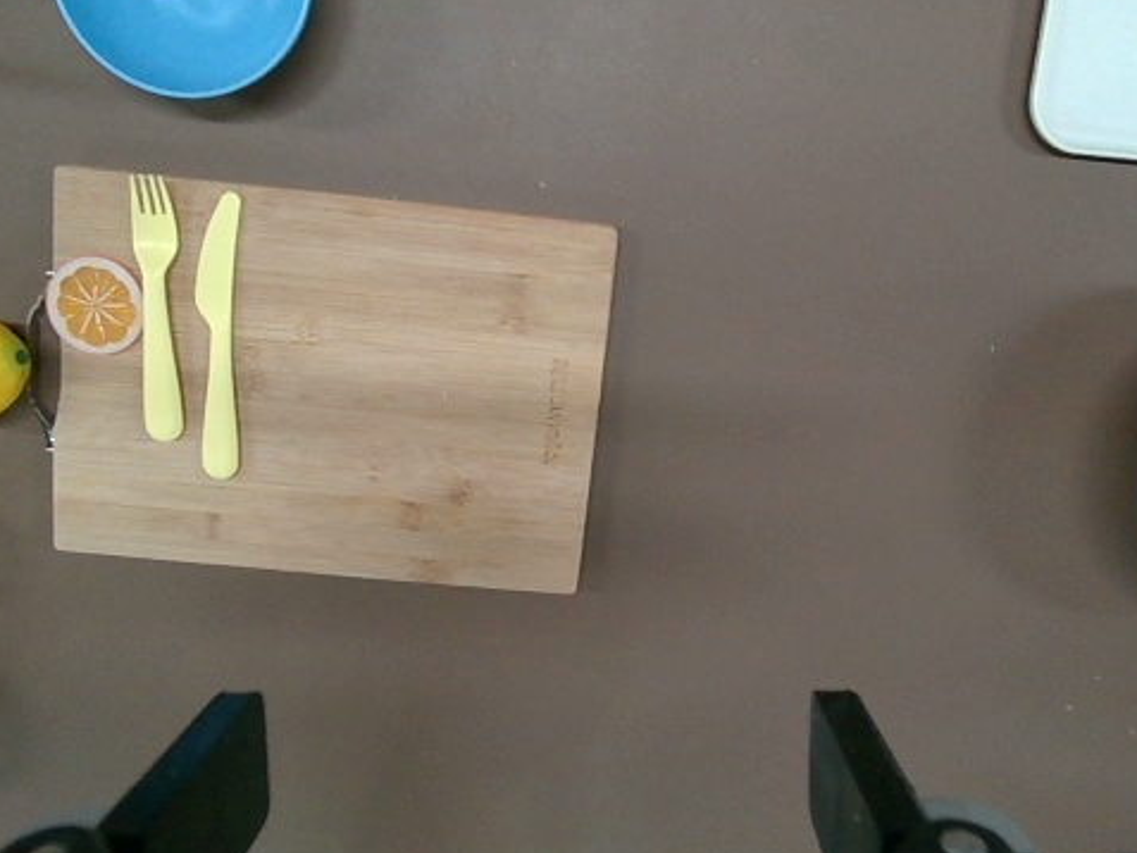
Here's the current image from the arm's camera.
Width-wise, the orange @ (x=91, y=294) comes in at 5.5 cm.
